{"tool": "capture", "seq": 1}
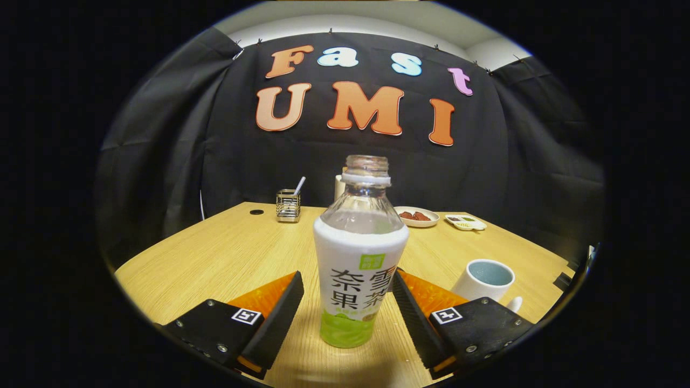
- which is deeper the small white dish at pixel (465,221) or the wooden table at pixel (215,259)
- The farther one is the small white dish.
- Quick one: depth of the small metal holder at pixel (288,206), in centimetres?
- The depth is 50.3 centimetres.
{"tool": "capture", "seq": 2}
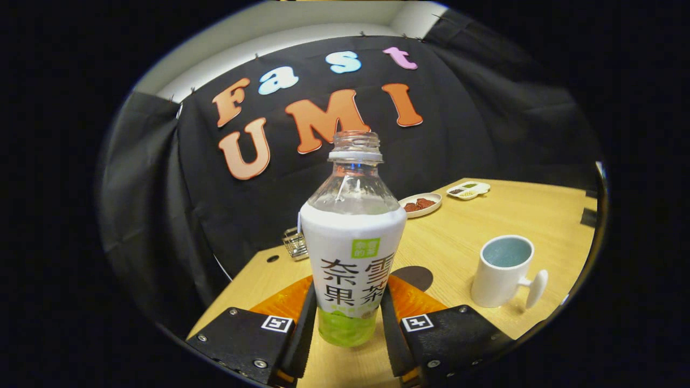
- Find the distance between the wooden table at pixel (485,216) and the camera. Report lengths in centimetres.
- Looks like 39.0 centimetres.
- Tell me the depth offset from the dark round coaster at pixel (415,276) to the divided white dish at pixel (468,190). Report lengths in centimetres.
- Around 27.9 centimetres deeper.
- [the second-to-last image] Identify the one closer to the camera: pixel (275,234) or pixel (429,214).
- Pixel (275,234) sits closer.
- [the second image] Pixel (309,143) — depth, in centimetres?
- The depth is 73.8 centimetres.
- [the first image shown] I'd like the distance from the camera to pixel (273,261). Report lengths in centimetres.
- It's 30.6 centimetres away.
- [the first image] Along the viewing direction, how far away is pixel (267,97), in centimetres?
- It's about 67.5 centimetres away.
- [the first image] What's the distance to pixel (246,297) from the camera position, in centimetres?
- Estimated at 8.8 centimetres.
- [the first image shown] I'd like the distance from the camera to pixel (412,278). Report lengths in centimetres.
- 12.6 centimetres, roughly.
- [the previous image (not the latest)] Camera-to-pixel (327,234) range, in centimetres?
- It's 10.0 centimetres away.
